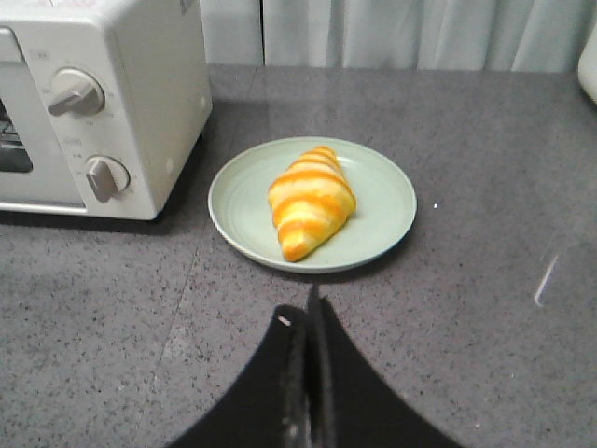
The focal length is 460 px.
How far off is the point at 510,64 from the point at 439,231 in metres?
0.406

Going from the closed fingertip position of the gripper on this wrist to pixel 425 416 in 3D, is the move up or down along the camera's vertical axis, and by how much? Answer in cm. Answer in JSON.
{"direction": "down", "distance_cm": 10.3}

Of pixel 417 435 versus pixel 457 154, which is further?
pixel 457 154

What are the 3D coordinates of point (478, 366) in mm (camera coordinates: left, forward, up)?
(-132, 334, -110)

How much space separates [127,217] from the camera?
0.411m

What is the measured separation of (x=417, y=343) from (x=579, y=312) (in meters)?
0.137

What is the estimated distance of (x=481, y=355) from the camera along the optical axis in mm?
340

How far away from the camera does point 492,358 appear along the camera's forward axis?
0.338 m

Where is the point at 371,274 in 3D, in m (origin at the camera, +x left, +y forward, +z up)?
(-0.066, 0.398, -0.053)

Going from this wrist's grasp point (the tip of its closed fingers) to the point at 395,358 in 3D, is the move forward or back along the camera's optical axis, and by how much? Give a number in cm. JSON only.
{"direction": "forward", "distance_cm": 22.2}

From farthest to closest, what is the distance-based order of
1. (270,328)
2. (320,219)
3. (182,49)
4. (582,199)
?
(582,199), (182,49), (320,219), (270,328)

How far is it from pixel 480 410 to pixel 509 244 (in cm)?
17.2

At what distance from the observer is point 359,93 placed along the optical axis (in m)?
0.649

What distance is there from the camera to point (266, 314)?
368 millimetres

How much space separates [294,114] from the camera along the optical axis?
606 millimetres

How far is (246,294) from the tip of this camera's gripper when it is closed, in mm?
271

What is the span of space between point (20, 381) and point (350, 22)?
0.587 m

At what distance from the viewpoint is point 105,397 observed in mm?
317

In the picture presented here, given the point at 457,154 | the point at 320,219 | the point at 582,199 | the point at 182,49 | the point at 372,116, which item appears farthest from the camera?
the point at 372,116

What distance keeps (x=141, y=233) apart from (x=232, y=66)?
0.379 m

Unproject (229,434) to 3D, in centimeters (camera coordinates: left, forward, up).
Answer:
(0.9, 6.4, -3.0)

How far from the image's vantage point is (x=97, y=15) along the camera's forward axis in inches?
11.73

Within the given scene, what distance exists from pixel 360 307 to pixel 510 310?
0.119 m

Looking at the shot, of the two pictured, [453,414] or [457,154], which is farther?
[457,154]

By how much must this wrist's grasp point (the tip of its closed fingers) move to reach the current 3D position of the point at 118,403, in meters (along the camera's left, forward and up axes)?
(0.122, 0.197, -0.097)

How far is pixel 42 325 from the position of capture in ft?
1.180
